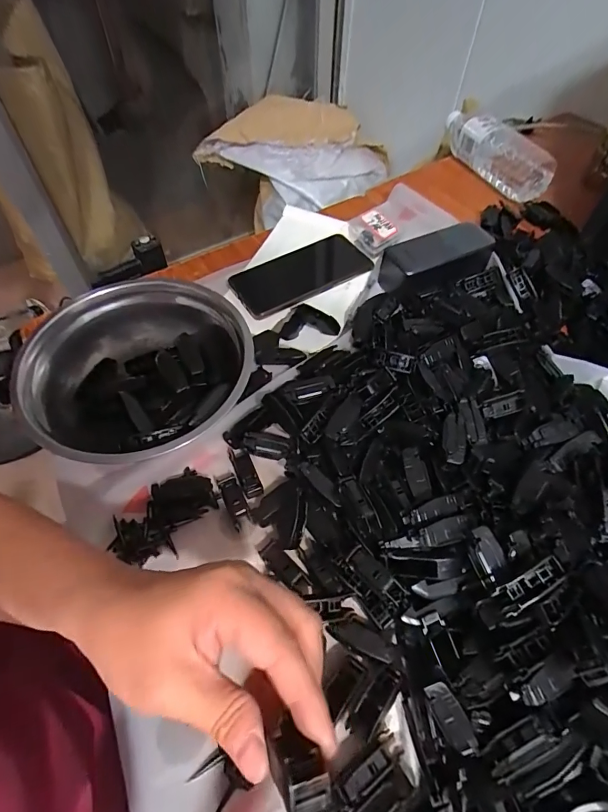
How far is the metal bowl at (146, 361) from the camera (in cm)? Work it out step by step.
Edge pixels: (13, 368), (255, 368)
Real size ~ 22.9 cm
Size in the image = 255 - 13 = 242 px
Focal length ~ 420 px
Depth = focal length * real size / size in the image = 420 * 22.9 / 242 = 39.7 cm
